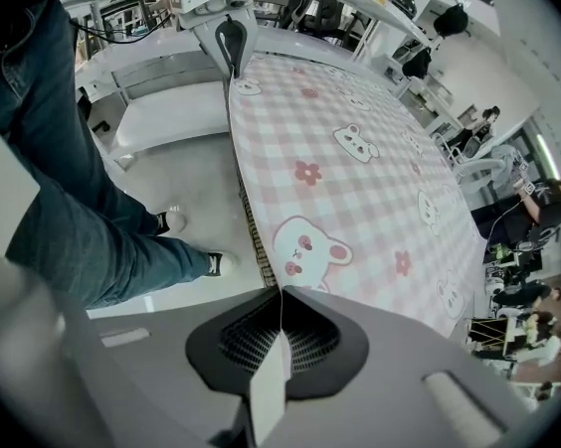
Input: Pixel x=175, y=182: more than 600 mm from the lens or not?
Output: Yes.
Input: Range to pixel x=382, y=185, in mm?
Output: The depth is 193 mm.
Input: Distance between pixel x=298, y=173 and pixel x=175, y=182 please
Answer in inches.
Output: Estimated: 37.3 in.
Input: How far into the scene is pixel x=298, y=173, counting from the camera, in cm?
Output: Maybe 16.4 cm.
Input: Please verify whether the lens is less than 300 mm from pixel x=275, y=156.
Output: Yes.
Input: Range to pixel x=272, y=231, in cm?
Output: About 14.3 cm.
